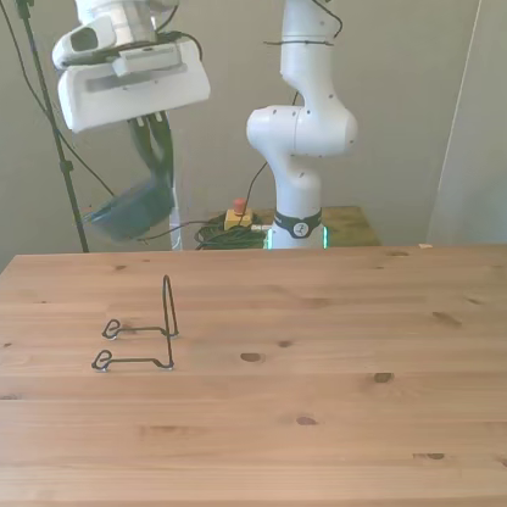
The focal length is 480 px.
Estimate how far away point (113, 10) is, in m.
0.56
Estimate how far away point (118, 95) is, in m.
0.60
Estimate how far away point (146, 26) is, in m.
0.59
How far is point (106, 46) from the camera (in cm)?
57.0
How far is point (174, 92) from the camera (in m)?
0.63
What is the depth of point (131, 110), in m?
0.61
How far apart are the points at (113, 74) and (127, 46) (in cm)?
3.7
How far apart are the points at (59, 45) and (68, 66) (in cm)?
2.4
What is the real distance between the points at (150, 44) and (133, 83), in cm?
5.9
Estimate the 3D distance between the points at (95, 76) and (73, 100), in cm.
4.4
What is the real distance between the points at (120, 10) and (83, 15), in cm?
4.7
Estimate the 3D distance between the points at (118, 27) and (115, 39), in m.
0.01
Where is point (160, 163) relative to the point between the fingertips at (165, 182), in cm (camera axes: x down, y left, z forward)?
-2.1, 0.4, -1.8
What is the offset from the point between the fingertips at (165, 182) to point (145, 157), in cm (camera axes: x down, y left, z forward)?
-2.9, 2.4, -1.6
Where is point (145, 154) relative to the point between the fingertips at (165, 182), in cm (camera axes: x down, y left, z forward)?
-3.2, 2.3, -2.3
